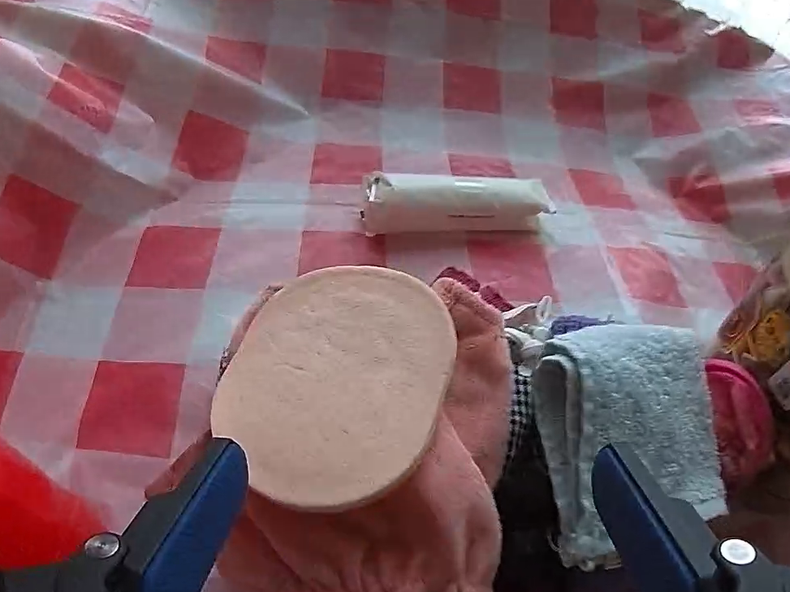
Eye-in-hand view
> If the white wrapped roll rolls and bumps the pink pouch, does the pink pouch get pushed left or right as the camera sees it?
Right
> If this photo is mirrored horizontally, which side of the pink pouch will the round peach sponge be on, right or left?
Right
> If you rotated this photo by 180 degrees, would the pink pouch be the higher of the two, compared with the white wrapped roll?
Yes
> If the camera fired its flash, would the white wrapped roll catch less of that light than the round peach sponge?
Yes
